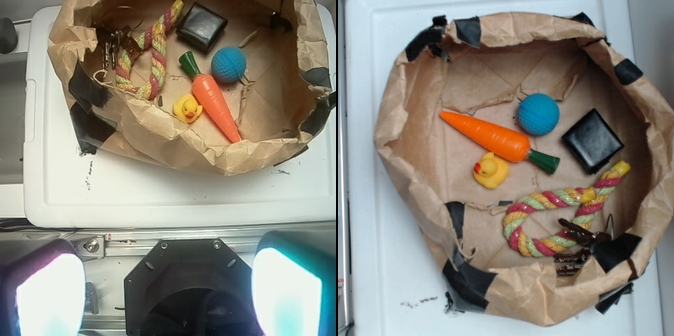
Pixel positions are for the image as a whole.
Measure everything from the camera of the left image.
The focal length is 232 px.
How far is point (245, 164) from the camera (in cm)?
17.8
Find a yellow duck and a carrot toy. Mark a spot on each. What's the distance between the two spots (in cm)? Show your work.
Yellow duck: at (188, 108), depth: about 26.1 cm
Carrot toy: at (216, 107), depth: about 26.7 cm
Offset across the image: about 3.4 cm
Depth offset = 26.7 - 26.1 = 0.6 cm
Distance = sqrt(offset across the image^2 + depth offset^2) = sqrt(3.4^2 + 0.6^2) = 3.5 cm
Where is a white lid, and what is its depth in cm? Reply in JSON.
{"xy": [186, 196], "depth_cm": 28.0}
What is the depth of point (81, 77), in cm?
18.1
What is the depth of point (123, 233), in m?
0.28
